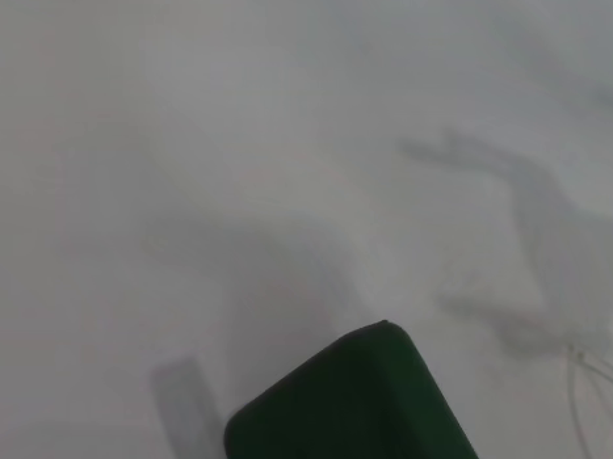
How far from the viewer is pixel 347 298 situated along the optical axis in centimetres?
29.5

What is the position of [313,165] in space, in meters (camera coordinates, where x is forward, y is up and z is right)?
(0.317, 0.025, 0.003)

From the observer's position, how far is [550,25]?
0.445 m

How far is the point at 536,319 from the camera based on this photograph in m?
0.336

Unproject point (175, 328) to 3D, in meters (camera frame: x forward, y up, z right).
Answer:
(0.266, -0.033, -0.044)

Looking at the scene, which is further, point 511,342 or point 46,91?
point 511,342

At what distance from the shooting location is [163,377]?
0.856 ft

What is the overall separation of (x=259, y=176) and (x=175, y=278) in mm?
56

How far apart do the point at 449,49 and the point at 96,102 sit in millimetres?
182

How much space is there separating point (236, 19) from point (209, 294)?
12.6cm

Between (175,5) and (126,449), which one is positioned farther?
(175,5)

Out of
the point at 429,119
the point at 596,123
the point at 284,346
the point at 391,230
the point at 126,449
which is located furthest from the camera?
the point at 596,123

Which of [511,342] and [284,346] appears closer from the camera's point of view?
[284,346]

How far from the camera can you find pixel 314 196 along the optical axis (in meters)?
0.310

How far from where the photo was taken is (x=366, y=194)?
1.054 ft

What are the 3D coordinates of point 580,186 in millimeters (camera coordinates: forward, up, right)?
(388, 21, 132)

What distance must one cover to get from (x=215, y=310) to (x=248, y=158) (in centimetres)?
6.5

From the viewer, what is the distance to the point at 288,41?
0.342 metres

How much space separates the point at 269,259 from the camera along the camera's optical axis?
290 millimetres

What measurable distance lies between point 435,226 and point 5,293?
0.553ft

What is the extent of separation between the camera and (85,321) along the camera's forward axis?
0.834ft

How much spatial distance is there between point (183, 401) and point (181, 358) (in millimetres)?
14

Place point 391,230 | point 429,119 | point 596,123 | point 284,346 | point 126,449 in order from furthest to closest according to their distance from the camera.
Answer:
1. point 596,123
2. point 429,119
3. point 391,230
4. point 284,346
5. point 126,449
